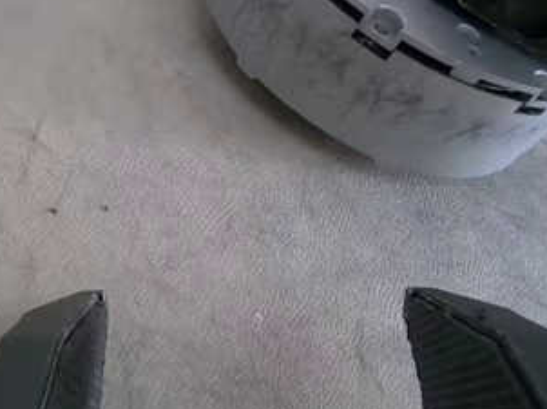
Could you check if the point at (138,40) is closer to the camera than 9.2 inches?
Yes
I want to know how far the point at (122,205) is from the camera. Use a full sentence.
The z-distance from the camera to the point at (122,205) is 4.6 inches.
Tell me the distance from the viewpoint to the point at (115,116). Use a full sentence.
The point at (115,116) has a depth from the camera of 5.1 inches.
What depth would a depth sensor at the camera report for the point at (232,219)? Use a full sentence.
The image puts the point at (232,219) at a depth of 4.9 inches.
What's the spatial distance between the point at (232,219) and the point at (129,47)? Use a full sentence.
The real-world distance between the point at (232,219) and the point at (129,47) is approximately 1.7 inches.
How long would a straight line from the point at (138,40) to the point at (279,203) be? Use a full sentence.
Taking depth into account, the point at (138,40) and the point at (279,203) are 1.8 inches apart.
Need depth of the point at (279,203) from the camera. Use a full sentence.
The range from the camera to the point at (279,203) is 5.2 inches.
